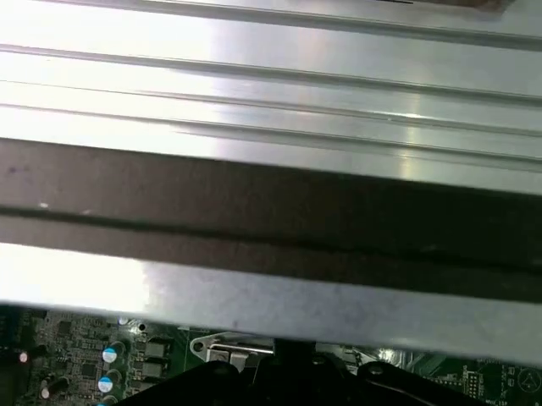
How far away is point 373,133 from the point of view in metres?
0.21

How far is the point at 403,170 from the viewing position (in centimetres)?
20.9

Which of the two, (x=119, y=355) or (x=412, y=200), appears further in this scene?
(x=119, y=355)

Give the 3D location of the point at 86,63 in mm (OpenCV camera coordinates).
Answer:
(-118, -93, 214)

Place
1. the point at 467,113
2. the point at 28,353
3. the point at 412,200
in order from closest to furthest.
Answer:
the point at 412,200
the point at 28,353
the point at 467,113

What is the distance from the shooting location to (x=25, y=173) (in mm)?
41

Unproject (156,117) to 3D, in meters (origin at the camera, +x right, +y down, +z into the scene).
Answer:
(-0.072, -0.057, 0.211)

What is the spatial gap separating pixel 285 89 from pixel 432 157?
0.334 ft

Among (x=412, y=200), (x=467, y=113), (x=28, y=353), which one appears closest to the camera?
(x=412, y=200)

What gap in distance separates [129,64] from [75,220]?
0.685 ft

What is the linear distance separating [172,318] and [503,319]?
37mm

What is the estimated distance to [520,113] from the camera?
20.8cm

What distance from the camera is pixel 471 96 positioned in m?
0.21

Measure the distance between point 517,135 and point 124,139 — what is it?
24.7cm

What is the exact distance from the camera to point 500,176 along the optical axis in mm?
206

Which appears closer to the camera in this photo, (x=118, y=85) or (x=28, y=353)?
(x=28, y=353)

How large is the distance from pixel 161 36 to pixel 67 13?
6.4 cm

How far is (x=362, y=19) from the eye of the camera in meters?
0.21

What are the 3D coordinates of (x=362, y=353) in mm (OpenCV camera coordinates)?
(49, 78, 179)

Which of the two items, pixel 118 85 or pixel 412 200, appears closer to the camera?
pixel 412 200

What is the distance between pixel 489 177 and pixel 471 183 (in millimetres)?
11

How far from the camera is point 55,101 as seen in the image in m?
0.21

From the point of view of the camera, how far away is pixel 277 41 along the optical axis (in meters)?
0.21
